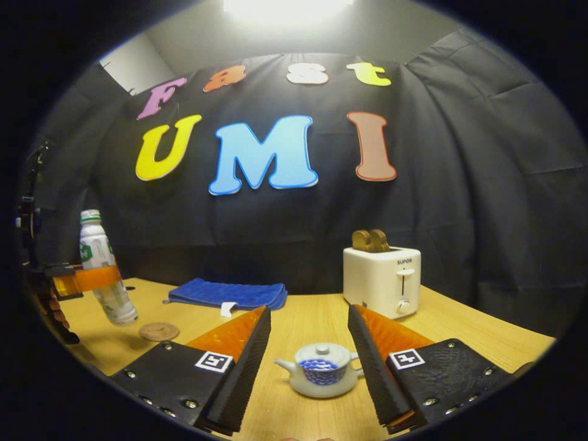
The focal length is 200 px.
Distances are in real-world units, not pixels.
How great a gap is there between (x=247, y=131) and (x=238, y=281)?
59.2 cm

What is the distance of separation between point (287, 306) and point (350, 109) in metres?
0.80

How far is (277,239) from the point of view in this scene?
586 mm

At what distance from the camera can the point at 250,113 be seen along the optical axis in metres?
0.64

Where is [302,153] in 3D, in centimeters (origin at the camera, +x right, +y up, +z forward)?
(2.5, 24.6, 59.4)

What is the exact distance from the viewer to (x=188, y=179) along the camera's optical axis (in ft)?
1.97

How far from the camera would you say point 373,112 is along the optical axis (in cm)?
61.3

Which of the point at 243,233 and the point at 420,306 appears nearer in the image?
the point at 420,306

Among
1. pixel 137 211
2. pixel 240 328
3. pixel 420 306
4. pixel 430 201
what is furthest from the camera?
pixel 137 211

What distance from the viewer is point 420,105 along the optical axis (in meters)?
0.57

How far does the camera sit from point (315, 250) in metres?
0.58

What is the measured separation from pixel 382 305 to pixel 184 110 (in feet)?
3.60

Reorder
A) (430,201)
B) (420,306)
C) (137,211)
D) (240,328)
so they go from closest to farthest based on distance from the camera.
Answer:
(240,328) < (420,306) < (430,201) < (137,211)

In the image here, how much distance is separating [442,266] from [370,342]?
2.030 feet

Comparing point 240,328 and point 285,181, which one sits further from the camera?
point 285,181

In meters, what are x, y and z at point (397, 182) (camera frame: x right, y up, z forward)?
(0.347, 0.149, 0.577)

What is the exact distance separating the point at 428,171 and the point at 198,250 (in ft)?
2.83

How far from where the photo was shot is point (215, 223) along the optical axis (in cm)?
59.5

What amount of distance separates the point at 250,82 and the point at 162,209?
0.75 metres

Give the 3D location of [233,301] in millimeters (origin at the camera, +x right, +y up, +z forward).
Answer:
(-163, -242, 461)

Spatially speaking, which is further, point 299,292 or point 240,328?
point 299,292

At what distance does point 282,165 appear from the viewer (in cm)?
59.2

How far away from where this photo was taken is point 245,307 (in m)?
0.44
